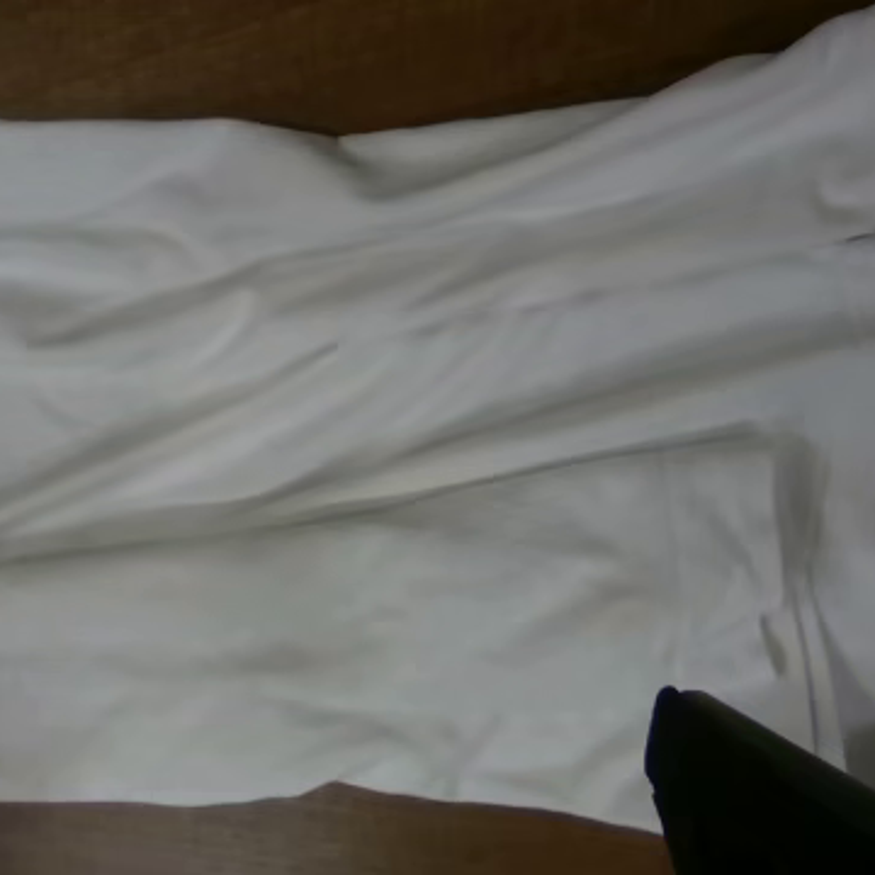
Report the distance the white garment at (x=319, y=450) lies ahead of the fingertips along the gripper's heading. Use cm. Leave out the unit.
15.9
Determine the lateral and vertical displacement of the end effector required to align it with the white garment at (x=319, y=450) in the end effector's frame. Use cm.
left by 0.5 and down by 4.0
